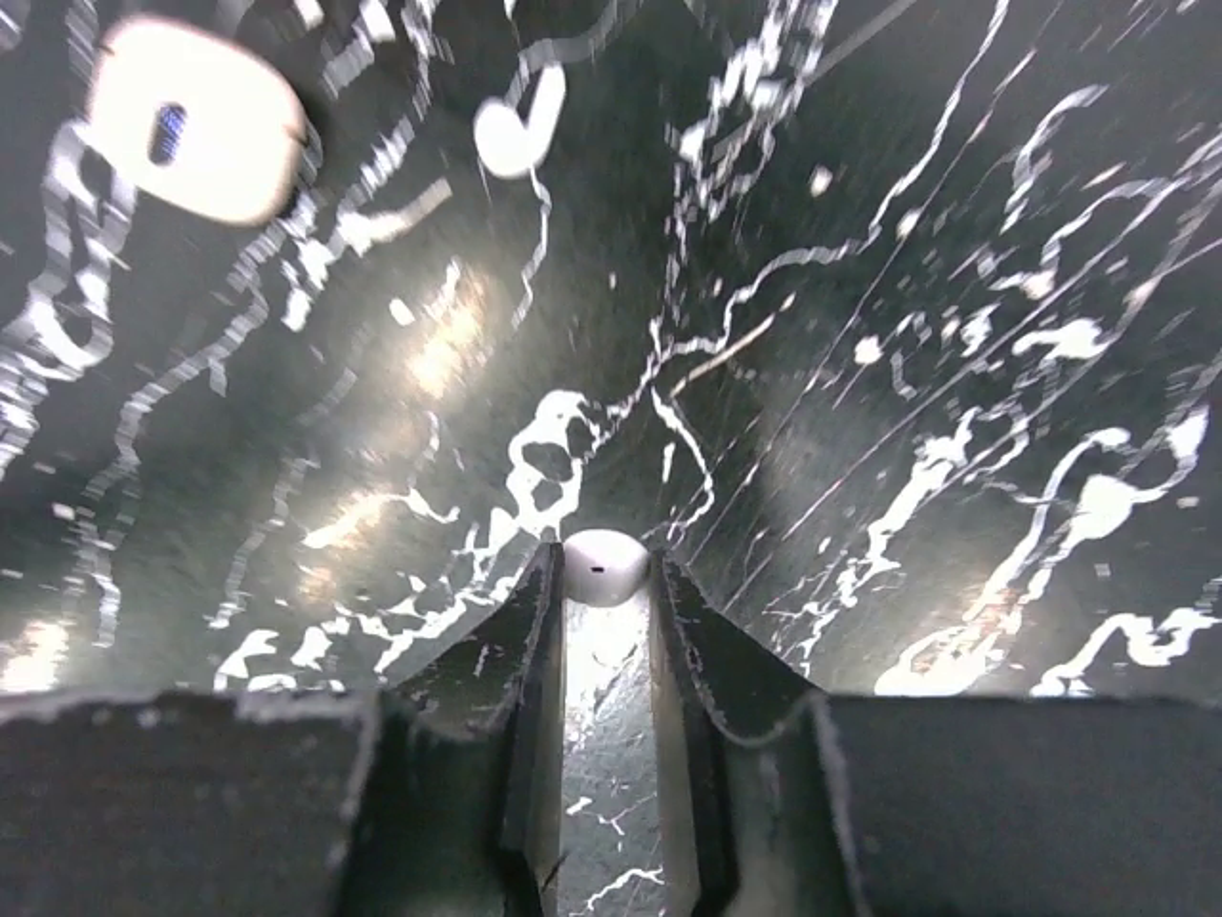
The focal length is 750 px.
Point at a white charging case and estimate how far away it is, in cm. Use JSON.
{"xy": [197, 123], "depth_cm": 19.8}
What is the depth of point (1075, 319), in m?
0.205
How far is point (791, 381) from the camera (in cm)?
21.5
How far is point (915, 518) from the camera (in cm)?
21.6
